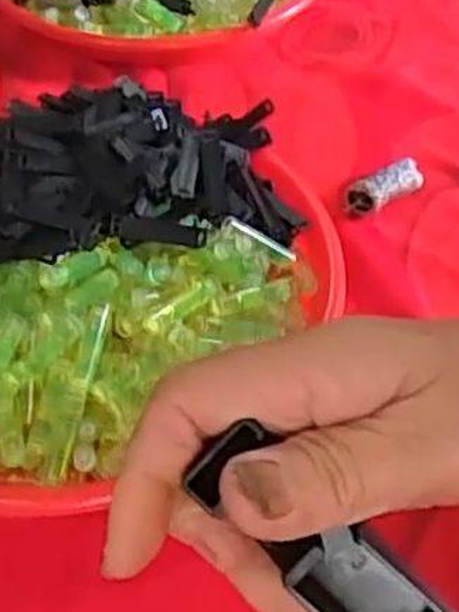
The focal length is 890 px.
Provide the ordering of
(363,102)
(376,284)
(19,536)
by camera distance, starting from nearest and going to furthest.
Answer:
(19,536) → (376,284) → (363,102)

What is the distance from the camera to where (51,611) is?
1.171 feet

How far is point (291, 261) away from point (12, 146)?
0.15 meters

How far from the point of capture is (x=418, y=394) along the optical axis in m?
0.22

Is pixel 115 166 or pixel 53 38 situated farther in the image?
pixel 53 38

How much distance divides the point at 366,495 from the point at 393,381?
1.13 inches

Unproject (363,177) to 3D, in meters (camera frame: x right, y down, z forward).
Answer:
(0.075, -0.072, 0.497)

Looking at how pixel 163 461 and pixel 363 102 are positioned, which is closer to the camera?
pixel 163 461

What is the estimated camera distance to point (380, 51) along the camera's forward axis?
0.59 m

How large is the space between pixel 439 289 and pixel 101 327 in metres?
0.18

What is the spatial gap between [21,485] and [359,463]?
186 mm

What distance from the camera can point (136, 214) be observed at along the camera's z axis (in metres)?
0.41

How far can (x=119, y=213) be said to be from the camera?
1.351 ft

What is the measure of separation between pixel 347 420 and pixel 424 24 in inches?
18.11

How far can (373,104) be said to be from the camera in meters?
0.55

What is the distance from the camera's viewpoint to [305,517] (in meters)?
0.22

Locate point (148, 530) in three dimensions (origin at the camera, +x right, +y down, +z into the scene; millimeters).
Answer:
(-21, 57, 230)

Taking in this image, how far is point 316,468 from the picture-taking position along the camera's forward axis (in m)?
0.22

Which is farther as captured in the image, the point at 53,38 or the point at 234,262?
the point at 53,38

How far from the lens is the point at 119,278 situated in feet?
1.32

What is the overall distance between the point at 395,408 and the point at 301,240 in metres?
0.23

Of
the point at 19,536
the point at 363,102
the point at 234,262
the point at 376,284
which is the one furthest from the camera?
the point at 363,102

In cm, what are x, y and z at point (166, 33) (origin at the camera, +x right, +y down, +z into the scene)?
(-4.1, -17.7, 56.7)
